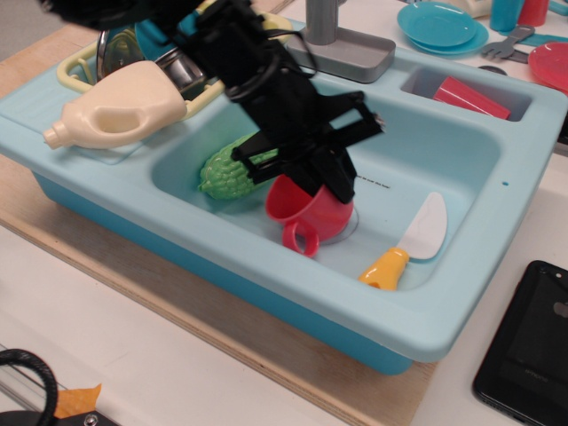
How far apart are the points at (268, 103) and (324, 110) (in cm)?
3.6
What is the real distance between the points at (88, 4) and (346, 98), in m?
0.156
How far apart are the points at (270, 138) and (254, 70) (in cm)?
4.8
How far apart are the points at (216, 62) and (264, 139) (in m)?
0.067
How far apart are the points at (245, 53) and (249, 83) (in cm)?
1.7
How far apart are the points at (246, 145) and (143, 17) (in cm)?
12.1
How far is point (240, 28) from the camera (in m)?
0.292
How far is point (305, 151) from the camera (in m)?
0.350
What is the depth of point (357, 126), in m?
0.333
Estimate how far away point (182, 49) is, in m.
0.298
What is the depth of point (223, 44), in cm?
29.5
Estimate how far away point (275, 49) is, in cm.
32.4
